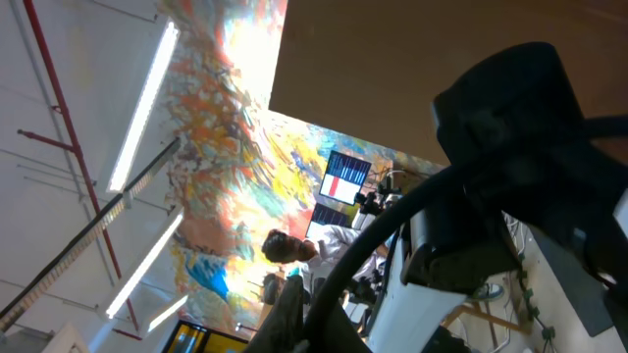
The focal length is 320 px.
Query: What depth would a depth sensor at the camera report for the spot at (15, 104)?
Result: Approximately 2.24 meters.
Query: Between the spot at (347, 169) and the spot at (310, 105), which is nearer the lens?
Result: The spot at (310, 105).
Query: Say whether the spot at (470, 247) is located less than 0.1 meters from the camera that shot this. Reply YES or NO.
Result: NO.
